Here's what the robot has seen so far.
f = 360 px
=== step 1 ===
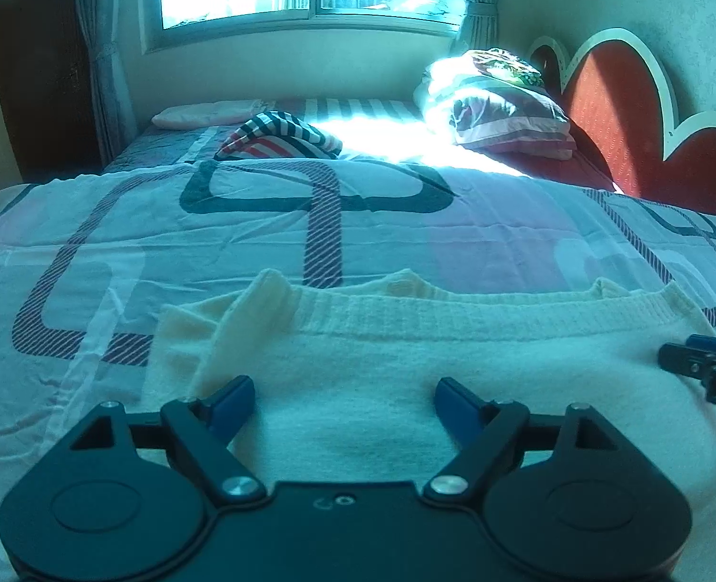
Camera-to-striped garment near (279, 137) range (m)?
roughly 0.728 meters

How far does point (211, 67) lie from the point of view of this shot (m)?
roughly 1.414 meters

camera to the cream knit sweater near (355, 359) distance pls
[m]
roughly 0.169 meters

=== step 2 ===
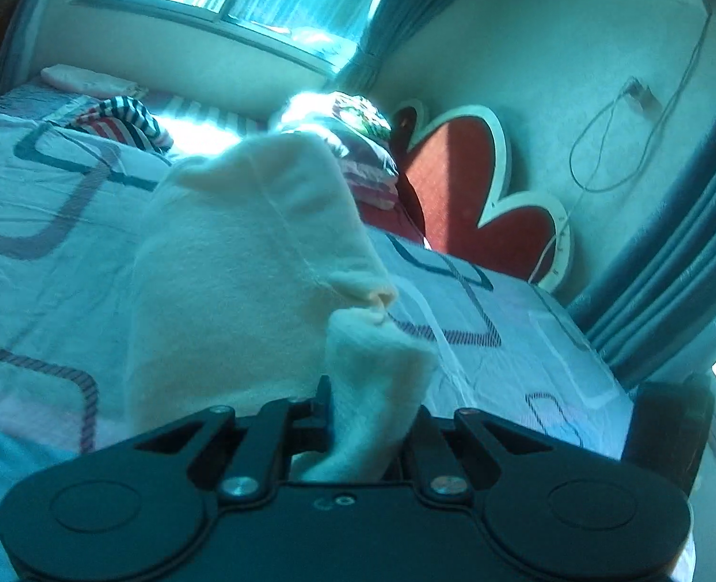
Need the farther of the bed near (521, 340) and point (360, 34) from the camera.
point (360, 34)

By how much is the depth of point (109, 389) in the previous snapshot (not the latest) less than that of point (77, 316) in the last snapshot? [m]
0.032 meters

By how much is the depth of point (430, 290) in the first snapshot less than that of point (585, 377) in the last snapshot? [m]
0.372 meters

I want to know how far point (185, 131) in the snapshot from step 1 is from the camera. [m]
roughly 1.255 meters

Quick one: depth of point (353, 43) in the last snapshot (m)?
roughly 1.651 meters

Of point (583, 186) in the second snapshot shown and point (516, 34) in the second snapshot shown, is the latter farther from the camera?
yes

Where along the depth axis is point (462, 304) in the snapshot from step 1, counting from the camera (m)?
roughly 0.210 meters

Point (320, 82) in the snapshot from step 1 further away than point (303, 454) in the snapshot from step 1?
yes

